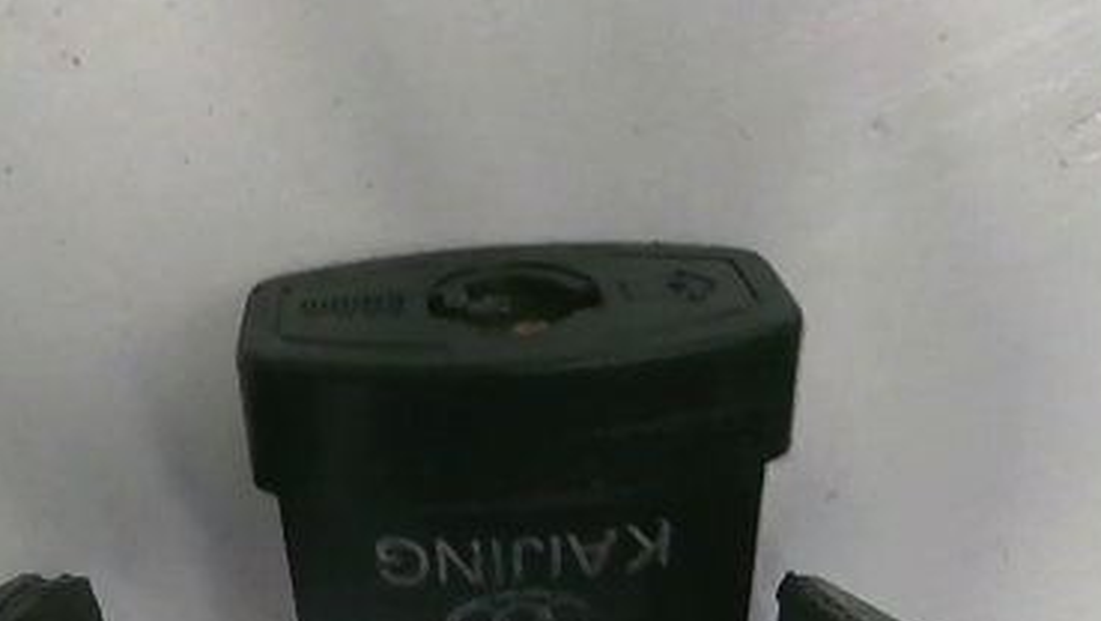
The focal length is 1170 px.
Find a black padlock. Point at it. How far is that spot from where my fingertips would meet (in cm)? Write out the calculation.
Where the fingertips would meet: at (425, 605), depth ≈ 14.9 cm
Black padlock: at (514, 443), depth ≈ 11.3 cm
Forward = object depth - fingertip depth = 11.3 - 14.9 = -3.6 cm
Right of the fingertips ≈ 0.9 cm
Down from the fingertips ≈ -2.0 cm
Total distance = √(forward² + right² + down²) = √((-3.6)² + 0.9² + (-2.0)²) = 4.2 cm
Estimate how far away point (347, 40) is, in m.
0.123
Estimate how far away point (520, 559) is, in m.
0.120
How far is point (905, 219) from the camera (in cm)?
13.1
